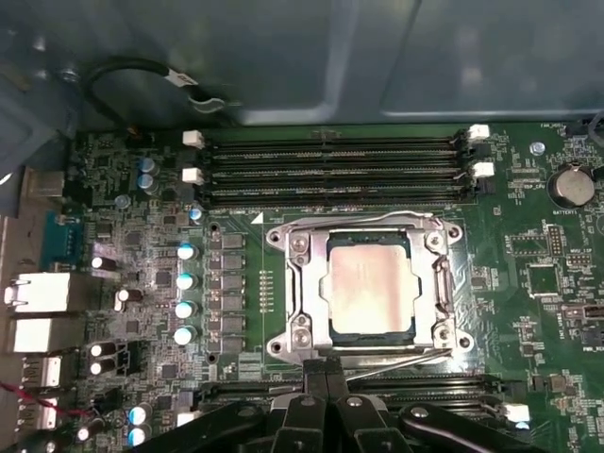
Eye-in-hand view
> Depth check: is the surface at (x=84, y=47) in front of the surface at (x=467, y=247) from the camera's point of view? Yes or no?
Yes
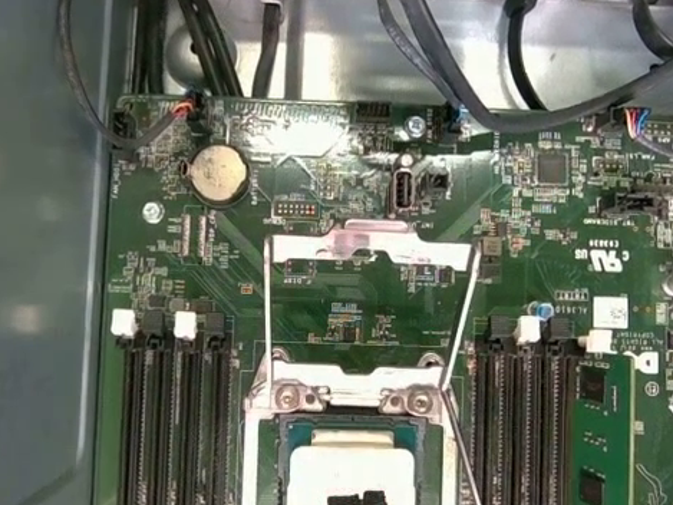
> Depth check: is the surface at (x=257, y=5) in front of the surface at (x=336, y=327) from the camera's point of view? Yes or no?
No
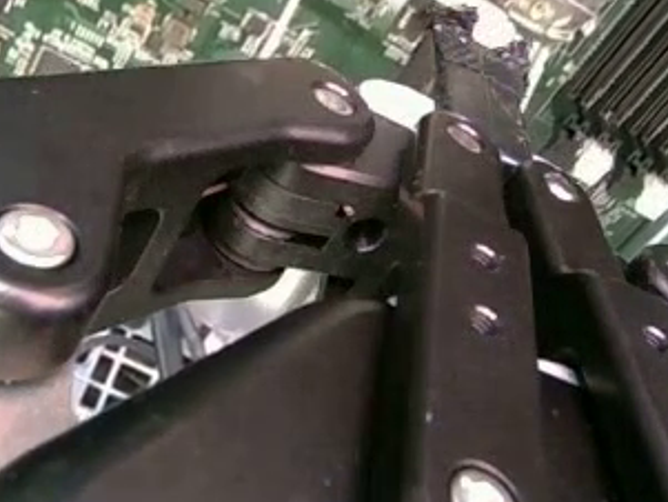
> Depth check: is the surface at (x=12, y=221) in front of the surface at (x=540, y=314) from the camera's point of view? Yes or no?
Yes
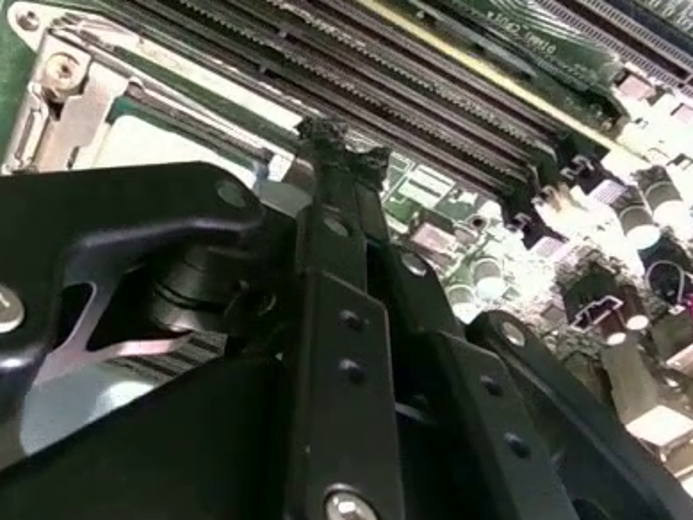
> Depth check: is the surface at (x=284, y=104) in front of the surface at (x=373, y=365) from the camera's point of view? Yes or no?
No
